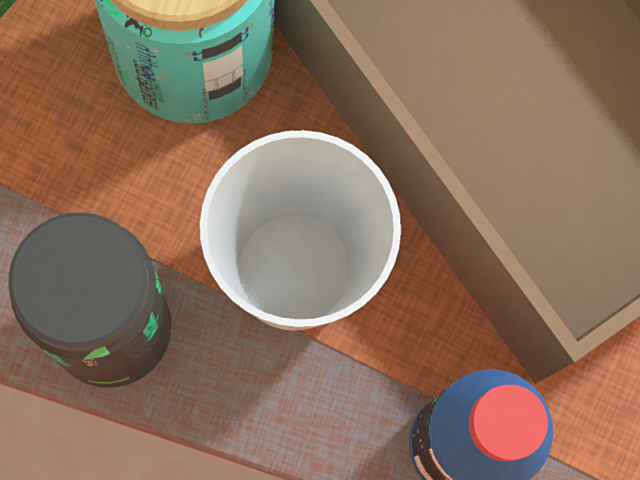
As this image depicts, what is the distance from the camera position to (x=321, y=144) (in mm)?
625

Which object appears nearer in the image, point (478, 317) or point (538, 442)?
point (538, 442)

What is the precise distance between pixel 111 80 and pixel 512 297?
0.24m

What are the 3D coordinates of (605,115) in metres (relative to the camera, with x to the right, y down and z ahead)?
(0.151, -0.066, 0.733)

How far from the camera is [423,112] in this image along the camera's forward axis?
2.391ft

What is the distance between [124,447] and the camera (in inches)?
51.49

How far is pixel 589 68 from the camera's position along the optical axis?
0.74 metres

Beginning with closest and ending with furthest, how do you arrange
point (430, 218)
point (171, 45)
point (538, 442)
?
point (538, 442) → point (171, 45) → point (430, 218)

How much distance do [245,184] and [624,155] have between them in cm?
21.2

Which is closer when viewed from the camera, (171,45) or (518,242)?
(171,45)

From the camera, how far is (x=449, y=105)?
28.75 inches

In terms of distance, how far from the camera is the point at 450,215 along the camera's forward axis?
0.65m

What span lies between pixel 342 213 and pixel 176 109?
0.10 metres

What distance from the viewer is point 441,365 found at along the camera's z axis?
2.310 feet

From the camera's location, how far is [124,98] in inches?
28.59

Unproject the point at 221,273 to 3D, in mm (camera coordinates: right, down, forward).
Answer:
(-44, 15, 618)
